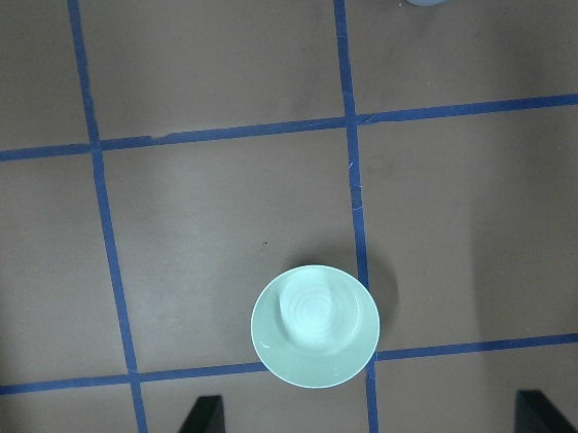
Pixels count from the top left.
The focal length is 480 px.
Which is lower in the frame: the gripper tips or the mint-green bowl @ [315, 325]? The gripper tips.
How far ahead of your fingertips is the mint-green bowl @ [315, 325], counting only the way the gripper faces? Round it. 32 cm.
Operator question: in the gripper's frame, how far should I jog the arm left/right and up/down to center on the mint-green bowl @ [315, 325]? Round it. Left: 3 cm, then down: 7 cm.
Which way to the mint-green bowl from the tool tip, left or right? Left.
